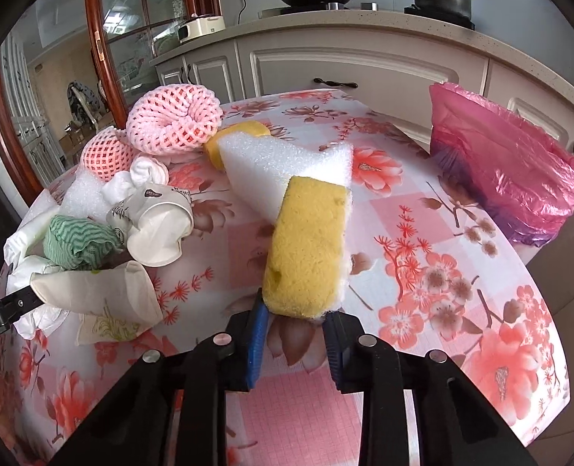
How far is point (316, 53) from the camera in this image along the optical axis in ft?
1.60

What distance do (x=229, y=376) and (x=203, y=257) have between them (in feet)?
0.35

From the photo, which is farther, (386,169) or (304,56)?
(304,56)

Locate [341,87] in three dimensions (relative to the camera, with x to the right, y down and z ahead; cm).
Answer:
(14.2, -38.5, 52.2)

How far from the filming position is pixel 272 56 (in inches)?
22.33

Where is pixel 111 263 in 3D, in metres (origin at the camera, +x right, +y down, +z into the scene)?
(-0.136, 0.023, 0.143)

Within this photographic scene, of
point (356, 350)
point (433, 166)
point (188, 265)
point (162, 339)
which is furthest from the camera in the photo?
point (433, 166)

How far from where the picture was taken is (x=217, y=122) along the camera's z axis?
8.02 inches

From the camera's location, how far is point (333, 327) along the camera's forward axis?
88 millimetres

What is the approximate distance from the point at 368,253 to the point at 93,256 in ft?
0.66

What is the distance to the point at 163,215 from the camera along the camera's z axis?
13.6cm

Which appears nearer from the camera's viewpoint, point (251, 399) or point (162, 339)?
point (251, 399)

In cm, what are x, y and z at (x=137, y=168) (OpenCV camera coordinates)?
(-14.1, -6.1, 18.3)

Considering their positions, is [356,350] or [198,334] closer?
[356,350]

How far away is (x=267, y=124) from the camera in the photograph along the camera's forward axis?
31.2 cm

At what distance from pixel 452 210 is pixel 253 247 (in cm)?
17.1

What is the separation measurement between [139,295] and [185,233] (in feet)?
0.19

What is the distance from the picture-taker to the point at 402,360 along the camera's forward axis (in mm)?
69

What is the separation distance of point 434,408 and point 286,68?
76.2cm

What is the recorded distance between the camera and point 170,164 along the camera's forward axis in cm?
26.7

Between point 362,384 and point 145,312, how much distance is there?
0.11m

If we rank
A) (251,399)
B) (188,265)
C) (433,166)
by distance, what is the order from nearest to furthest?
(251,399) → (188,265) → (433,166)

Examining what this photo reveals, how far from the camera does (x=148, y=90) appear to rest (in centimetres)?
115.8
